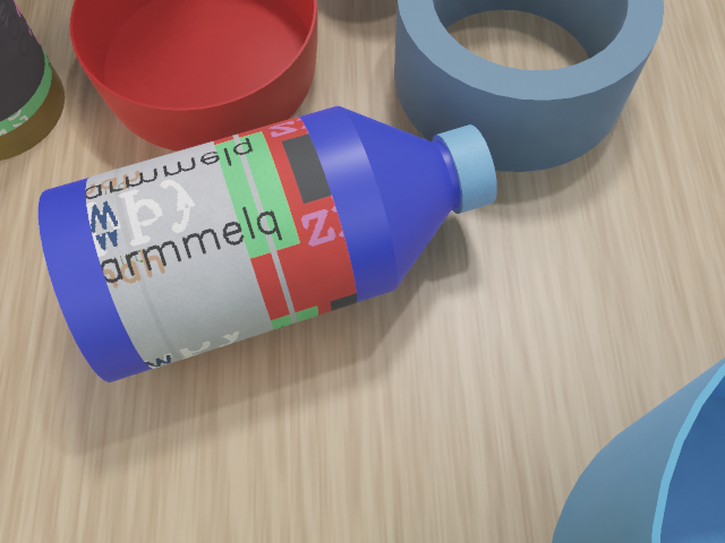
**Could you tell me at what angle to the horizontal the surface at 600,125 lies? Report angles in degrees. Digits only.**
90

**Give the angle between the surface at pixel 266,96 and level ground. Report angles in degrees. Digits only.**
88

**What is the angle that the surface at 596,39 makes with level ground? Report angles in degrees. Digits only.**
90

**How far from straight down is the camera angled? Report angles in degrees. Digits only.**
25

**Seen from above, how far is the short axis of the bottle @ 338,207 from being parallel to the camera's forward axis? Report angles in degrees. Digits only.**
19

